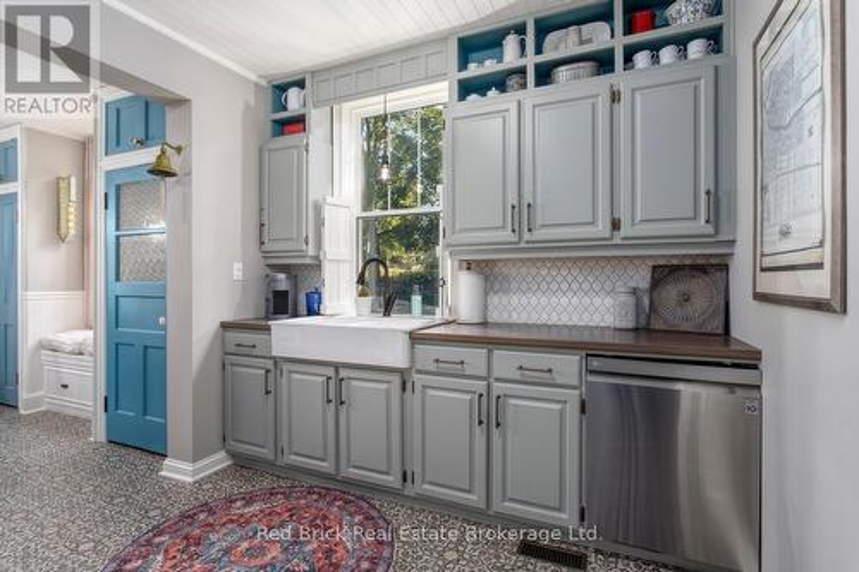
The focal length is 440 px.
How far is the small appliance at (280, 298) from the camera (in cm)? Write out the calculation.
Edges: (281, 272), (282, 317)
Physical size ≈ 34.0 cm
Size in the image = sqrt((282 - 281)^2 + (317 - 272)^2) = 45 px
Depth = focal length * physical size / size in the image = 440 * 34.0 / 45 = 332.4 cm
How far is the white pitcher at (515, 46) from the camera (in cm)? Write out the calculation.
Edges: (513, 31), (513, 62)
Physical size ≈ 18.2 cm
Size in the image = 62 - 31 = 31 px
Depth = focal length * physical size / size in the image = 440 * 18.2 / 31 = 258.3 cm
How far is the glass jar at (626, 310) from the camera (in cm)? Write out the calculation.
Edges: (625, 286), (625, 329)
Physical size ≈ 23.7 cm
Size in the image = 329 - 286 = 43 px
Depth = focal length * physical size / size in the image = 440 * 23.7 / 43 = 242.5 cm
